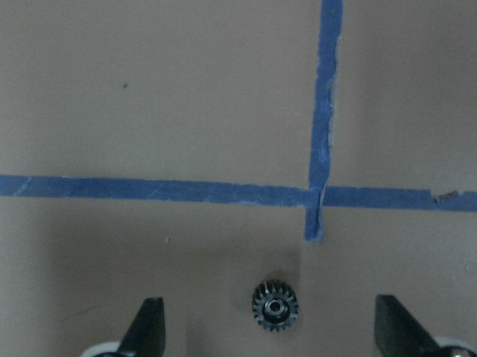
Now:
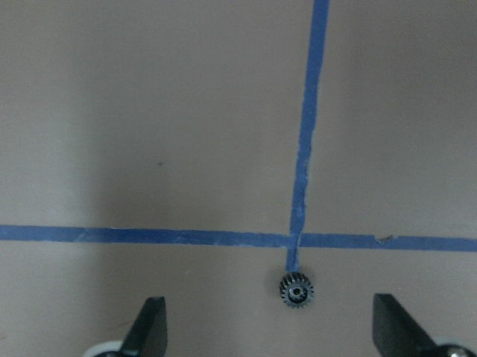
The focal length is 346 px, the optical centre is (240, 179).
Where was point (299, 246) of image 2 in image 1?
[323, 205]
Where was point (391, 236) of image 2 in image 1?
[455, 192]
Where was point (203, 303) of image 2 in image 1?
[189, 284]
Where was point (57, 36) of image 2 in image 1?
out of view
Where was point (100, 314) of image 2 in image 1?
[51, 297]
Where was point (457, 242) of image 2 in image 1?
out of view
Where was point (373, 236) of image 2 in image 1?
[428, 191]
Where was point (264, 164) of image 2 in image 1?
[272, 87]
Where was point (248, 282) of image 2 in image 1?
[251, 256]
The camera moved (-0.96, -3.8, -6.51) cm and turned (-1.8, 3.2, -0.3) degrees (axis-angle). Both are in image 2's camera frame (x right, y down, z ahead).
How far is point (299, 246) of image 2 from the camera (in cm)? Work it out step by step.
In image 1: (323, 205)
Lens distortion: small
Without the rotation = (323, 205) rotated by (1.8, -3.2, 0.3) degrees = (303, 194)
Disparity in y = 194 - 246 = -52 px
Pixels from centre = 194 - 179 = 15 px
Depth = (focal length * move down - pixels from centre * move ahead) / disparity = (346 * (-3.8) - 15 * (-6.51)) / (-52) = (-1314.8 - (-97.65)) / (-52) = -1217.15 / (-52) = 23.4 cm
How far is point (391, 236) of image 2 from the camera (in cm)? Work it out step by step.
In image 1: (455, 192)
Lens distortion: small
Without the rotation = (455, 192) rotated by (1.8, -3.2, 0.3) degrees = (429, 182)
Disparity in y = 182 - 236 = -54 px
Pixels from centre = 182 - 179 = 3 px
Depth = (focal length * move down - pixels from centre * move ahead) / disparity = (346 * (-3.8) - 3 * (-6.51)) / (-54) = (-1314.8 - (-19.53)) / (-54) = -1295.27 / (-54) = 24.0 cm
